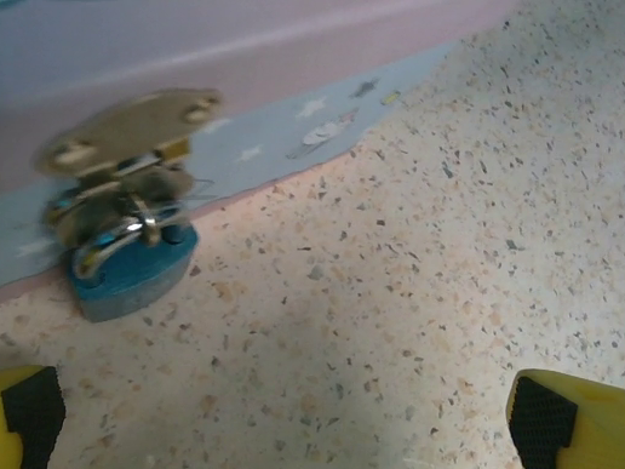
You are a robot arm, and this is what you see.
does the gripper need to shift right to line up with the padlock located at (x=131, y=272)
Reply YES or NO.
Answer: NO
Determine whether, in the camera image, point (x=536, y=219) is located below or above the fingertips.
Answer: above
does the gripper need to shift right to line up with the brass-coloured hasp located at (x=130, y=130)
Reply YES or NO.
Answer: NO
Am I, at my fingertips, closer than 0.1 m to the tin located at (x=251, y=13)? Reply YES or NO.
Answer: YES
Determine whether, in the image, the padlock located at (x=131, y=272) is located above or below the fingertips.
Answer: above
